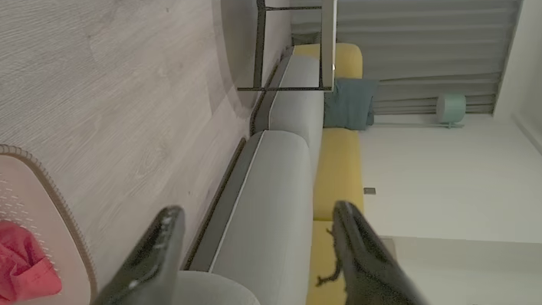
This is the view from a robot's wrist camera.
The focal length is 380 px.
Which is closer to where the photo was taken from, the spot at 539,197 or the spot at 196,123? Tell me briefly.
The spot at 196,123, it seems.
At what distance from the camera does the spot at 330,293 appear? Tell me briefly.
Somewhere near 5.7 ft.
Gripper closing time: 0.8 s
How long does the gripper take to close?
0.8 s
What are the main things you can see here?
Sofa, cushions, table, lamp, curtain, pink container, red cloth
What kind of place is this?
It looks like a living room, seen sideways.
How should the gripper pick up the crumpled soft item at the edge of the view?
Pinch a raised fold of it and lift gently, without catching the rim of the container it lies in.
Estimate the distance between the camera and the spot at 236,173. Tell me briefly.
5.2 ft or so.
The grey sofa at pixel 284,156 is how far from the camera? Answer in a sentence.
It's 5.6 ft away.
